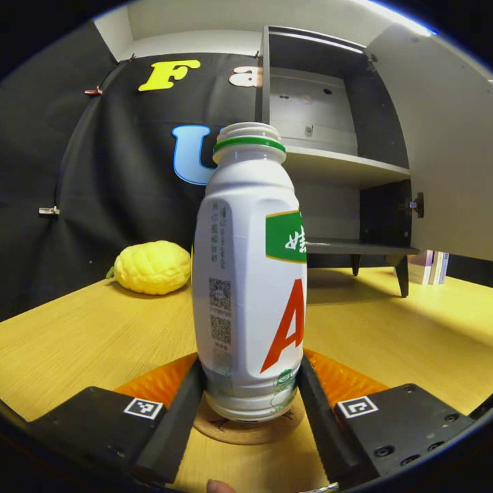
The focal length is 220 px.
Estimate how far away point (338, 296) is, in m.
0.463
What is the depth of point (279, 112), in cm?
62.6
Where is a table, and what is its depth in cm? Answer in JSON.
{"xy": [86, 335], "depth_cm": 22.7}
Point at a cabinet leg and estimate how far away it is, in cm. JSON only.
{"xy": [402, 273], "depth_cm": 41.3}
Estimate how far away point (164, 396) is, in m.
0.078
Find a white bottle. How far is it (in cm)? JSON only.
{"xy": [250, 274], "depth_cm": 8.9}
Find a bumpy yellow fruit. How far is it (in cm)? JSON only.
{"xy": [153, 267], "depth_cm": 40.8}
